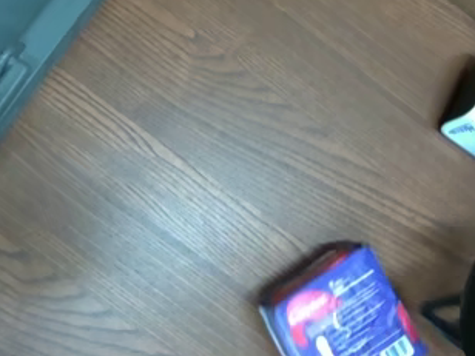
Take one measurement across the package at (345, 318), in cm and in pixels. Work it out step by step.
Physical span ≈ 12.7 cm
Endpoints: (280, 353), (394, 294)
Span in the image = √((394 − 280)² + (353 − 294)²) = 128 px
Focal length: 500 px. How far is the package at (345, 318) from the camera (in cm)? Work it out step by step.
Distance from the camera = focal length × physical span ÷ span in the image = 500 × 12.7 ÷ 128 = 49.6 cm
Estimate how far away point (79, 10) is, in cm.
25.3
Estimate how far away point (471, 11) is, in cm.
65.0
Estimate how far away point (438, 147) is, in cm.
60.1
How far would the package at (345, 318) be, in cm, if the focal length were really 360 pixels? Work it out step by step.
Distance from the camera = focal length × physical span ÷ span in the image = 360 × 12.7 ÷ 128 = 35.7 cm
